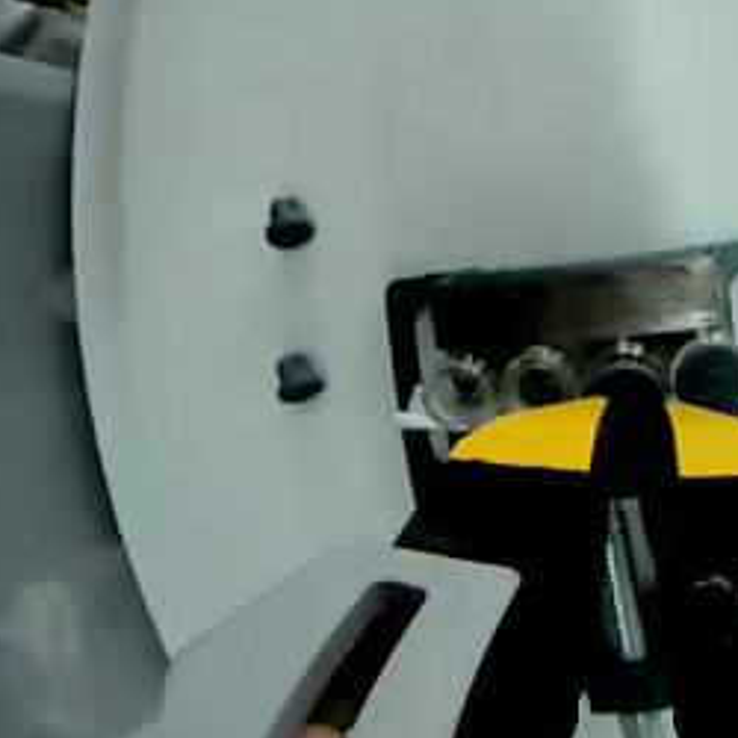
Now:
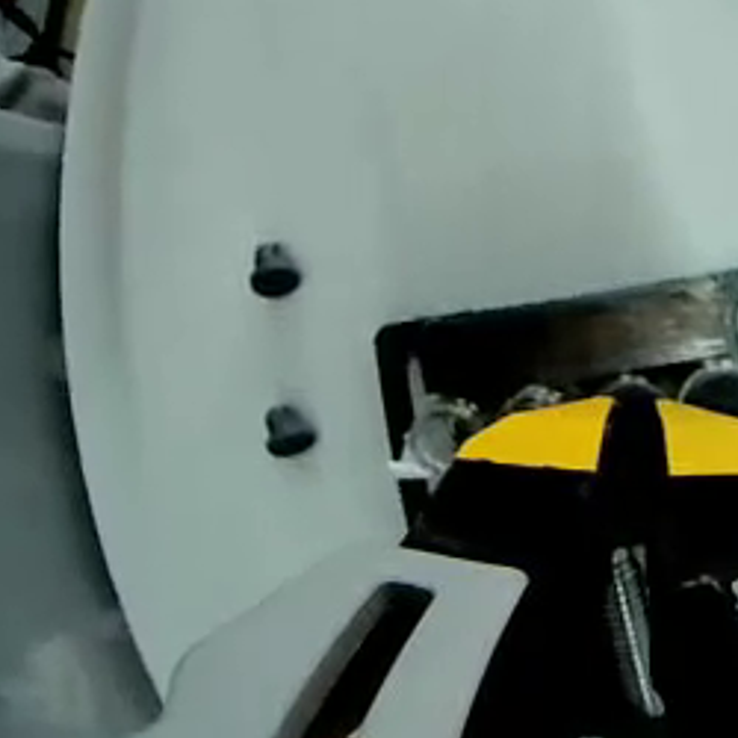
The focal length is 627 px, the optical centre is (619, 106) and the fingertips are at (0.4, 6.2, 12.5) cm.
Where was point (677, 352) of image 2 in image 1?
[673, 322]
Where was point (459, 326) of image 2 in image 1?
[465, 285]
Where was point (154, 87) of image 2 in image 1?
[168, 40]
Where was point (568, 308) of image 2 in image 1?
[570, 274]
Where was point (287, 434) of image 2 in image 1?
[297, 382]
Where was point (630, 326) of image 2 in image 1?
[628, 295]
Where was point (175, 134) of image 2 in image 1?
[189, 87]
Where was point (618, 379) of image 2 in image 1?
[615, 345]
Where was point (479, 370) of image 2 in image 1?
[486, 328]
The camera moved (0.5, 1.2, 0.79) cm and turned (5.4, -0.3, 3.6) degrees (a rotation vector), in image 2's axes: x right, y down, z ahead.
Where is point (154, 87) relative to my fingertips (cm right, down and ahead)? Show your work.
In image 1: (168, 40)
Lens distortion: too large to triangulate
Depth ≈ 22.4 cm
Right of the camera ≈ -20.8 cm
Down from the camera ≈ -0.9 cm
Offset = (right, down, depth) − fingertips = (-20.8, -0.9, 22.4) − (0.4, 6.2, 12.5) = (-21.2, -7.1, 9.9) cm
Between the fingers? no
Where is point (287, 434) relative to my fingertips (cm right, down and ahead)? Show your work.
In image 1: (297, 382)
Lens distortion: too large to triangulate
Depth ≈ 16.7 cm
Right of the camera ≈ -11.1 cm
Down from the camera ≈ 11.0 cm
Offset = (right, down, depth) − fingertips = (-11.1, 11.0, 16.7) − (0.4, 6.2, 12.5) = (-11.5, 4.8, 4.2) cm
Between the fingers? no
